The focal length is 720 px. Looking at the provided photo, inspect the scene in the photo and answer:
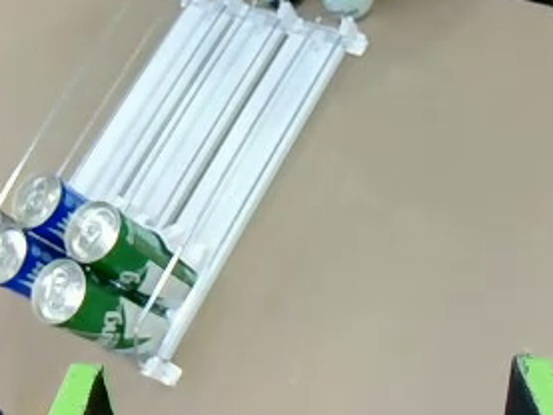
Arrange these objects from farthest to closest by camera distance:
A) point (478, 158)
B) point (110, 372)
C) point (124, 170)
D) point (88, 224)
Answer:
point (124, 170) → point (110, 372) → point (478, 158) → point (88, 224)

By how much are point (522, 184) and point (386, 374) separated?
0.194 meters

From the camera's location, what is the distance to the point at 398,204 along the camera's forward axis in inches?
24.51

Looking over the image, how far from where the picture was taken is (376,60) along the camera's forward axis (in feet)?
2.257

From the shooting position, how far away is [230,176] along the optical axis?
69.0 centimetres

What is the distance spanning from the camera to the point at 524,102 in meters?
0.613

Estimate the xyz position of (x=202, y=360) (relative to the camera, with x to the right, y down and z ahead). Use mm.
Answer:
(-66, 136, 635)

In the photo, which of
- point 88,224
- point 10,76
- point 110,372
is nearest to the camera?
point 88,224

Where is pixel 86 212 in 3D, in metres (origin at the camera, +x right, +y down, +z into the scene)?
(-0.150, 0.005, 0.562)

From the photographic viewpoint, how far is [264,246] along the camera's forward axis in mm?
655

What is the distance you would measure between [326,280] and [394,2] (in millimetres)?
292

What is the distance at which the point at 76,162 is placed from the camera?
30.68 inches

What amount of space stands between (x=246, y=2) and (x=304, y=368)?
39.4cm

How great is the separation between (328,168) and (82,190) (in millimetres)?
268

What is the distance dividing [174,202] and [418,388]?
295mm

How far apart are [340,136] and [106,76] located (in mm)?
307

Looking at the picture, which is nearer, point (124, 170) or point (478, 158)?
point (478, 158)

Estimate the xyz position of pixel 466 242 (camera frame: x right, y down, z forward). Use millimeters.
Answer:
(156, 30, 587)

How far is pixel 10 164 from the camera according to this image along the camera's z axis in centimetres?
82.4

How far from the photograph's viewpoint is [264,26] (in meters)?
0.750

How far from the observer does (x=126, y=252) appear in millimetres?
558

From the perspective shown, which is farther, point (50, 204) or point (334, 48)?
point (334, 48)
